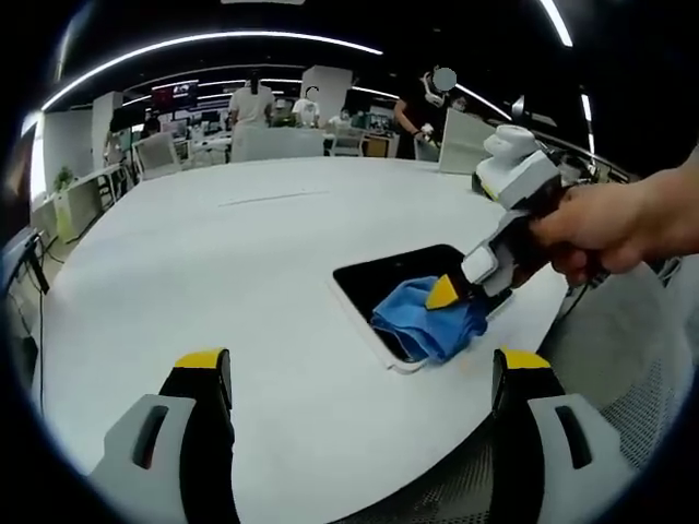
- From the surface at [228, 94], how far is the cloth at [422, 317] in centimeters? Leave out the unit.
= 511.6
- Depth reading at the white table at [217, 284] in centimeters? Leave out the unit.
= 27.1
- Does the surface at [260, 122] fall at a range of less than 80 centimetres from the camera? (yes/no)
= No.
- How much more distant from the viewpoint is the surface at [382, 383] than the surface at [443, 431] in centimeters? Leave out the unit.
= 4.1
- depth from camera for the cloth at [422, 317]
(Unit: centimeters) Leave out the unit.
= 22.2
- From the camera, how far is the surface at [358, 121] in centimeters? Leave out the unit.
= 349.0
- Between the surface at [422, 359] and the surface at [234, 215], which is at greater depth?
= surface at [234, 215]
